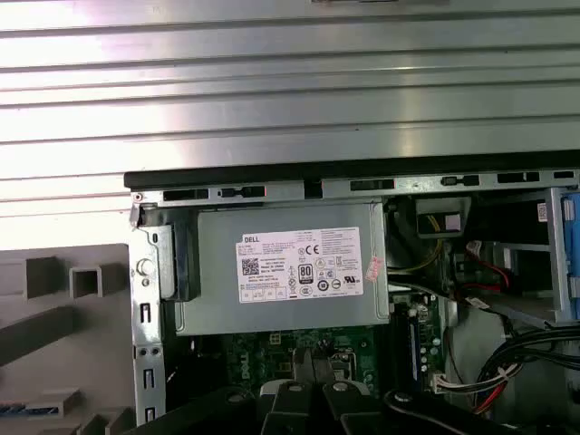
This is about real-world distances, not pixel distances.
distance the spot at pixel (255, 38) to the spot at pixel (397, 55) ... 155 mm
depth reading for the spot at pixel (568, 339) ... 285 mm
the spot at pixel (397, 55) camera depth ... 388 mm
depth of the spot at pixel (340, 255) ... 225 mm
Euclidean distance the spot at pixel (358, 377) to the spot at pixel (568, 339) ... 183 mm
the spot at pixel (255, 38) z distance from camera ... 384 mm
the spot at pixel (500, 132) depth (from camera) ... 390 mm
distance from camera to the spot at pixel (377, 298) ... 224 mm
